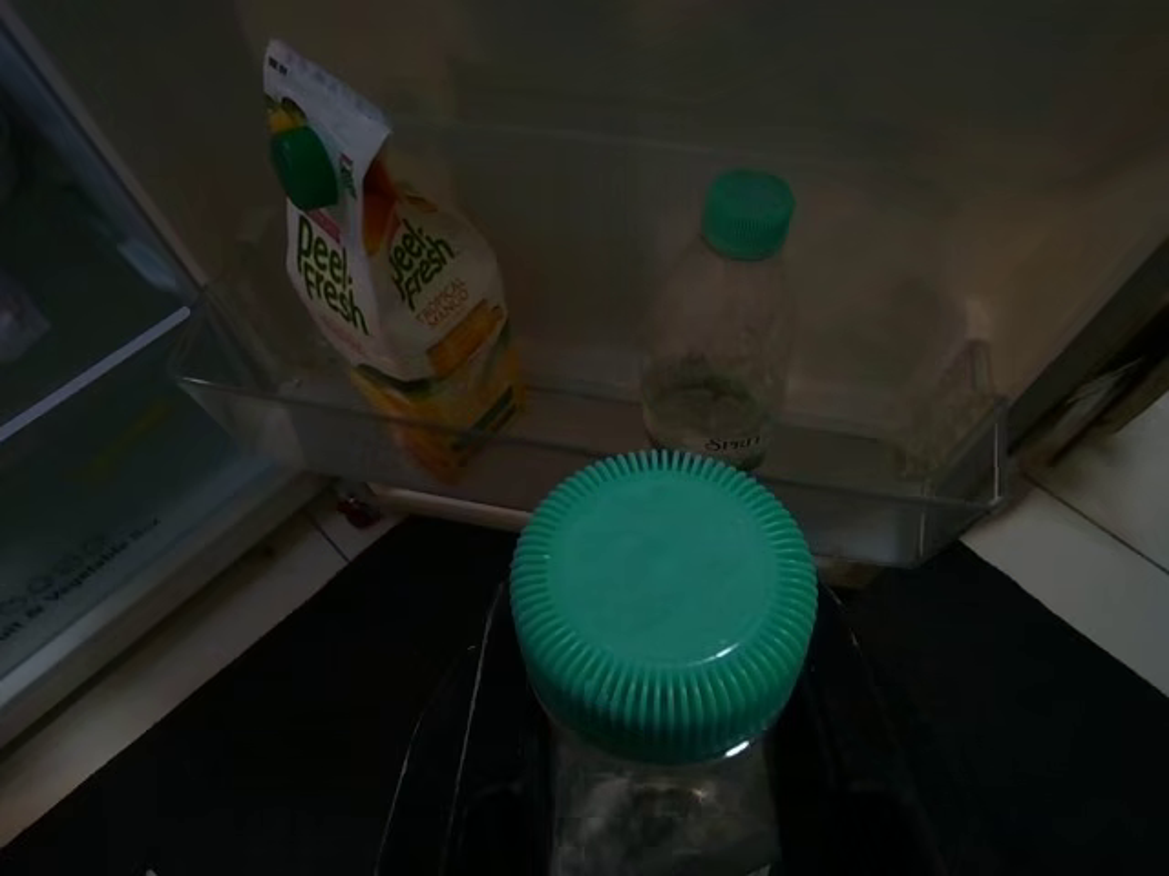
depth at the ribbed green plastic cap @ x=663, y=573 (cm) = 7.1
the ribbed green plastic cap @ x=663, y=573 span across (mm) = 29
